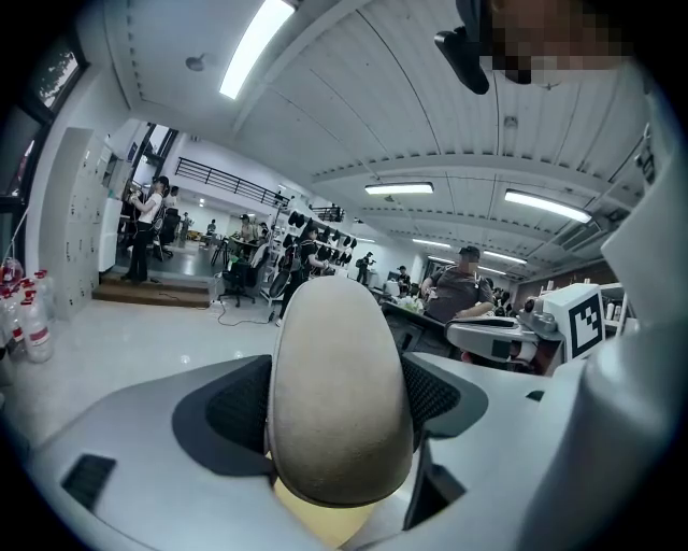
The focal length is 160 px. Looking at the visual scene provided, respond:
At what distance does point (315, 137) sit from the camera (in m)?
2.06

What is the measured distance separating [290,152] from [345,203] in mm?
2132

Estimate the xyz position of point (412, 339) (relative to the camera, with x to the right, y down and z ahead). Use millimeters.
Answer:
(191, 177, 404)

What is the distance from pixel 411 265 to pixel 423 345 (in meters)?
4.75

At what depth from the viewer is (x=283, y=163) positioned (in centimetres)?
292.7

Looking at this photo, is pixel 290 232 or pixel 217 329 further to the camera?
pixel 290 232

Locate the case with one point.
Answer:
(339,377)

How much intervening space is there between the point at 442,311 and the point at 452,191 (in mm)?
2327

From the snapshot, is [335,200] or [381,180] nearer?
[381,180]

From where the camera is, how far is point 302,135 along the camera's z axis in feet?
6.72

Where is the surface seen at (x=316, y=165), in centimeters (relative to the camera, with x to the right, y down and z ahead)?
(-52.2, -224.3, 293.4)

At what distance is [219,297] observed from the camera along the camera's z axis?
2431mm

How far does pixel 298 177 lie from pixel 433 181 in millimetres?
2792

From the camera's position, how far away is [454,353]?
0.42 meters

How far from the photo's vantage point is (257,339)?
1.85m

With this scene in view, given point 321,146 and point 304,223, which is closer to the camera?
point 321,146

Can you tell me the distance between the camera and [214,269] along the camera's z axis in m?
3.14

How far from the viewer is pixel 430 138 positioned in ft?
4.88
